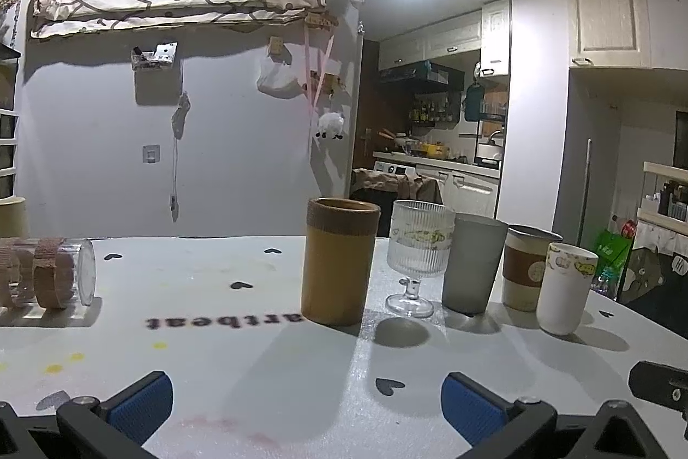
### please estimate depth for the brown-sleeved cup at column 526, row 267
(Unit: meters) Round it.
Around 0.46 m.

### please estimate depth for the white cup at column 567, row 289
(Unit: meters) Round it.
Around 0.39 m.

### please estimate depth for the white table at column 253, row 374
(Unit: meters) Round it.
Around 0.31 m.

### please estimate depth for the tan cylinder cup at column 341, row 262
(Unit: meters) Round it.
Around 0.39 m.

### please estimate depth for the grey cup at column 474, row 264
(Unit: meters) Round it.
Around 0.45 m.

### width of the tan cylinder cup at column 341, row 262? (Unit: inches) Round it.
Somewhere near 3 in.

